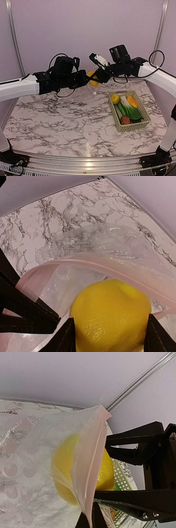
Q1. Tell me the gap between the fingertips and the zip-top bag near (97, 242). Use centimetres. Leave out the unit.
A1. 37.9

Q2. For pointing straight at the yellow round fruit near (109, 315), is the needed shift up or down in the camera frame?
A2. up

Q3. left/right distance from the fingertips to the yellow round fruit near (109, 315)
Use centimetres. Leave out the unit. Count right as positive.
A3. +0.1

